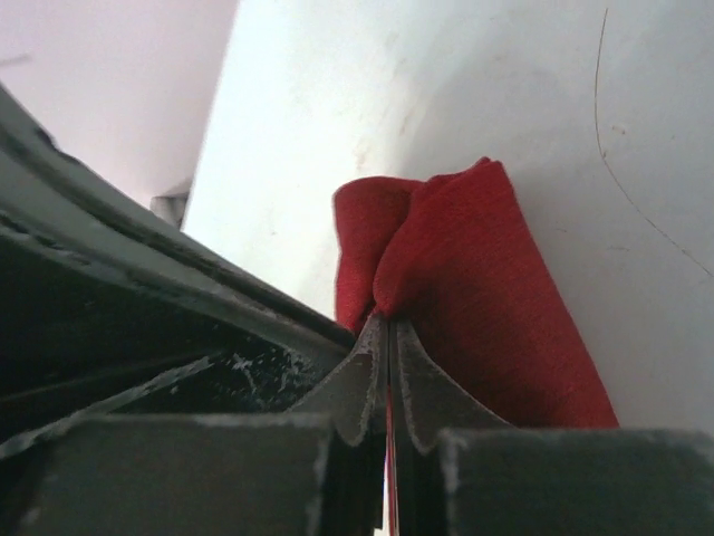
1. Is distance camera to pixel <471, 289> smaller than 20 centimetres? True or false?
True
2. Which one's nearer, pixel <40, 381> or pixel <613, 374>?
Pixel <40, 381>
3. Compared with pixel <470, 155>, is pixel <308, 411> farther from the camera? True or false?
False
4. How far are pixel <308, 411> and pixel <121, 403> from each other? (Unit: cm)
~3.8 centimetres
